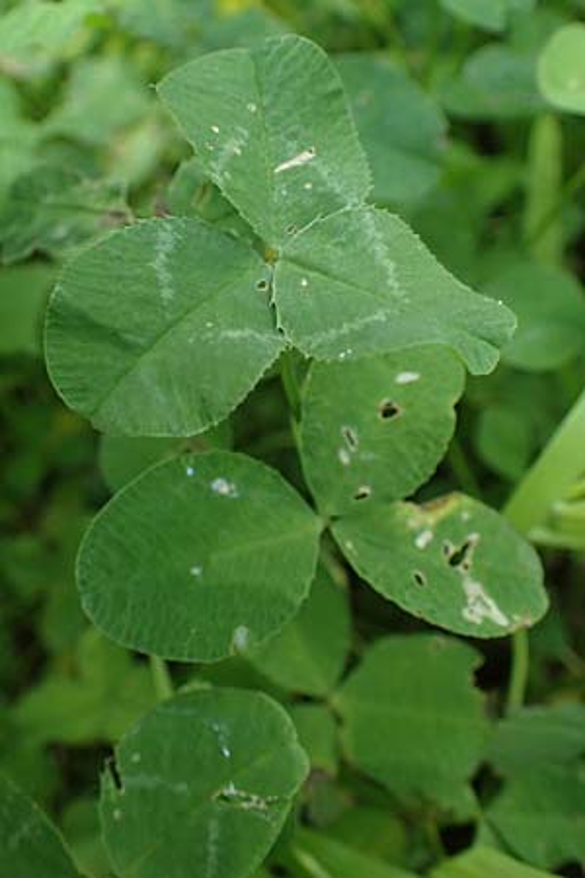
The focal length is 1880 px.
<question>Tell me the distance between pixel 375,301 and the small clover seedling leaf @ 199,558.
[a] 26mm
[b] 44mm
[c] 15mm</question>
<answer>a</answer>
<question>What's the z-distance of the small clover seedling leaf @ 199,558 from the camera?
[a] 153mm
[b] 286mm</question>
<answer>a</answer>
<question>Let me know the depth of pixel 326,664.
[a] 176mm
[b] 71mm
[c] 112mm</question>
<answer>a</answer>
